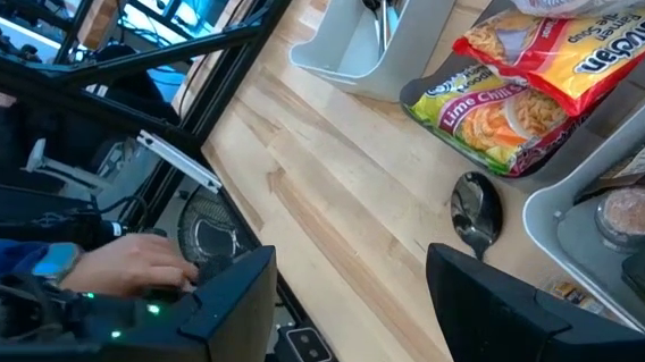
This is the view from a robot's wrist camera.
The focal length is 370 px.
**Question:** Is the spoon at [476, 204] at a distance of less than 300 mm from the tips of the gripper fingers? Yes or no?
**Answer:** yes

**Question:** If I wanted my jaws lined up with the small jar, how far would I slide sideways (millimetres)?
**Answer:** 179 mm right

**Question:** What is the depth gap between the gripper fingertips and the small jar, along the approach direction only (millimetres)?
**Answer:** 109 mm

